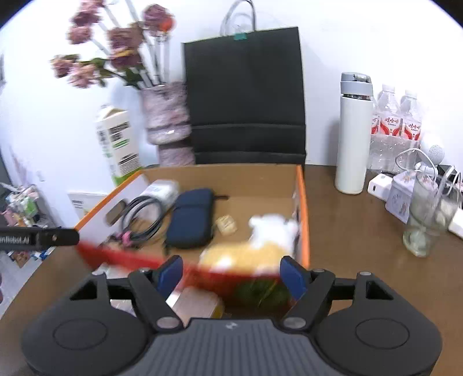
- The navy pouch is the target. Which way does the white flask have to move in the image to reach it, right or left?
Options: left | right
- left
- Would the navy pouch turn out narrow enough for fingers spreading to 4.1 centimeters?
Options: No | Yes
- No
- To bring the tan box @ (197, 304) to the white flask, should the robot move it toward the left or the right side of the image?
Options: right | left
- right
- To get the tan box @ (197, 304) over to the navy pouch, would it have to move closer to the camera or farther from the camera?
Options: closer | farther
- farther
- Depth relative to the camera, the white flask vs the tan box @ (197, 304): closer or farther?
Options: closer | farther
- farther
